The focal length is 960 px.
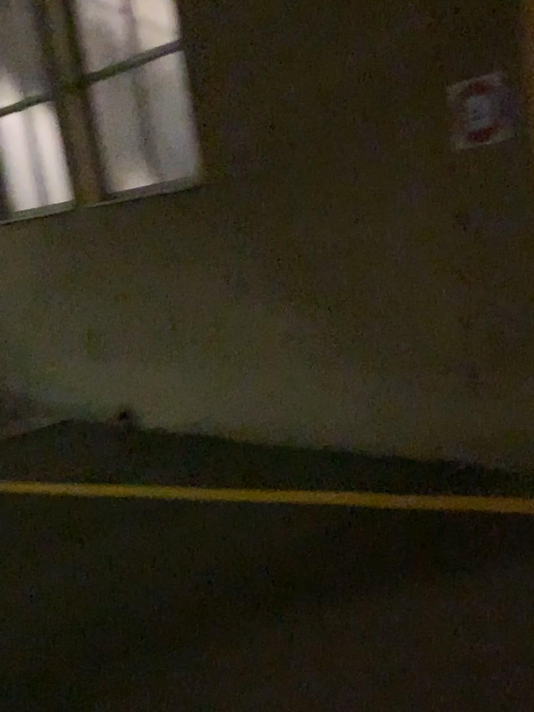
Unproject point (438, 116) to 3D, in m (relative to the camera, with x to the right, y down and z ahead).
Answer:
(0.79, -1.10, 4.49)

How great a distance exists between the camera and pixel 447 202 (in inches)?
179

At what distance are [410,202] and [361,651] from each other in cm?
231

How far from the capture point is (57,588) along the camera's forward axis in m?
4.38

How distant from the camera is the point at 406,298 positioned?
15.8ft

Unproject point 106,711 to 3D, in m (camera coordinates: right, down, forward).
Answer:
(-0.53, 1.18, 3.14)

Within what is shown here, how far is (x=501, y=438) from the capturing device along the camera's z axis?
4635 millimetres

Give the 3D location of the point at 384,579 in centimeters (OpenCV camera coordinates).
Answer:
(47, 90, 383)

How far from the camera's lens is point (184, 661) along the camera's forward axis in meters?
3.41

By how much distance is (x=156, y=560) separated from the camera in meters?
4.51

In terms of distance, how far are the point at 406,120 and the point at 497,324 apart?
1062mm

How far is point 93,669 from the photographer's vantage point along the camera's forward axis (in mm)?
3467

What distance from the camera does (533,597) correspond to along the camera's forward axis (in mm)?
3419

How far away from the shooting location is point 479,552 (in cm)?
393
